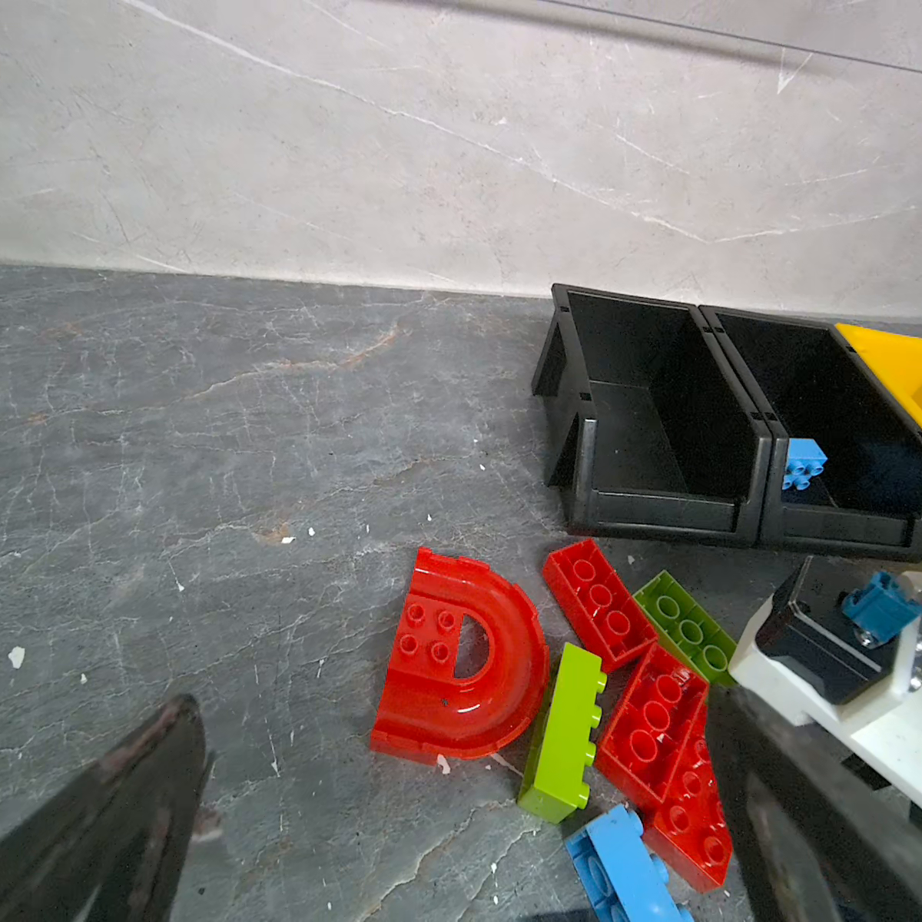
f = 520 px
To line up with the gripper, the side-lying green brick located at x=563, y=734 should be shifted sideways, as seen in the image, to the left.
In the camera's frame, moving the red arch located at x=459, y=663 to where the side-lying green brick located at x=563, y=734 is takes 1.8 inches right, 0.5 inches down and 1.6 inches back.
